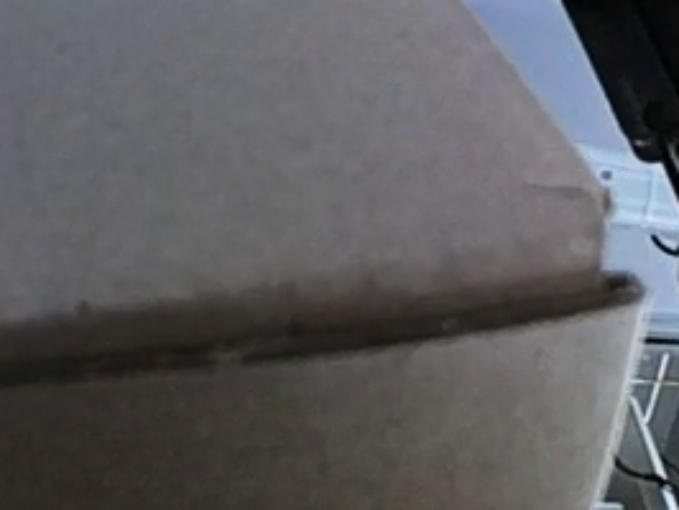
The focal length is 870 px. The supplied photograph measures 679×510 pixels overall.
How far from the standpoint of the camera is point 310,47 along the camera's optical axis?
0.069 metres

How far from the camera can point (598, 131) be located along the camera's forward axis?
70.3 centimetres

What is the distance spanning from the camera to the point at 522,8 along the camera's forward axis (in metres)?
0.666

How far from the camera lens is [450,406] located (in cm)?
5.2

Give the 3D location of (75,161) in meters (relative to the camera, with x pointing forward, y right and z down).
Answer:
(0.058, -0.018, -0.006)

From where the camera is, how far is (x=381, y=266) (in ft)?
0.160

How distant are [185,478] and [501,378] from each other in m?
0.020

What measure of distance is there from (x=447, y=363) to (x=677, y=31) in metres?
0.219

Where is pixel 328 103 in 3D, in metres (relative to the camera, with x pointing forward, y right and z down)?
(0.062, -0.001, -0.011)

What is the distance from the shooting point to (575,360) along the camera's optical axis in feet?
0.169

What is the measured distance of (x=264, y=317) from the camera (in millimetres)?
48

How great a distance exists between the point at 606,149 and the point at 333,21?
26.55 inches

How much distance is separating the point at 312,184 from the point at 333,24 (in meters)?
0.022

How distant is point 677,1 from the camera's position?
23.4 cm

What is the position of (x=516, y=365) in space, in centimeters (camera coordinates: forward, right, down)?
(5.1, 1.0, 0.7)

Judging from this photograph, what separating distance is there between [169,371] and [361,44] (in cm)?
3.3

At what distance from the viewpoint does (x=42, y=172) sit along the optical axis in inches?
2.28
